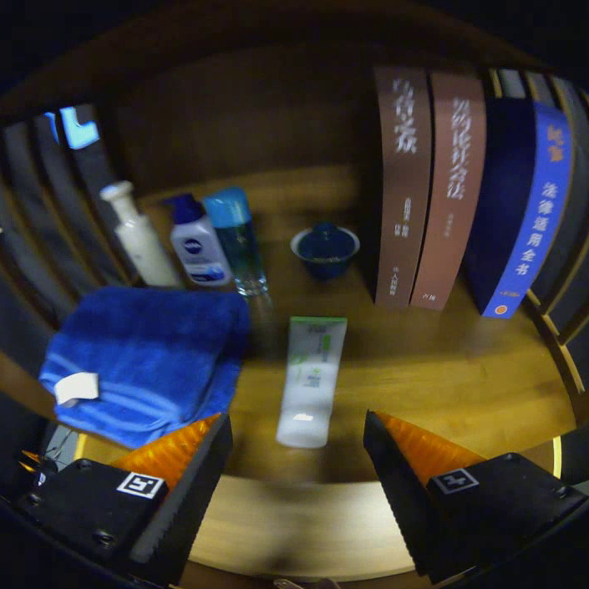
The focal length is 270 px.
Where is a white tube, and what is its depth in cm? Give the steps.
Position in the image: (312, 381)
Opposite edges: (286, 379), (336, 385)
Apparent span = sqrt((336 - 286)**2 + (385 - 379)**2) = 50 px
True span ~ 4.2 cm
Depth = focal length * true span / apparent span = 270 * 4.2 / 50 = 22.7 cm
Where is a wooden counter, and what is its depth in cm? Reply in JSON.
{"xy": [459, 376], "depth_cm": 20.4}
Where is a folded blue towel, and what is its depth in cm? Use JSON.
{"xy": [150, 359], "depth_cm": 18.3}
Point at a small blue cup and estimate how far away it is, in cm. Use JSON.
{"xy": [326, 249], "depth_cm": 28.9}
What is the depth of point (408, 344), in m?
0.238
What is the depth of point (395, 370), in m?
0.221
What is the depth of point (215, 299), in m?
0.231
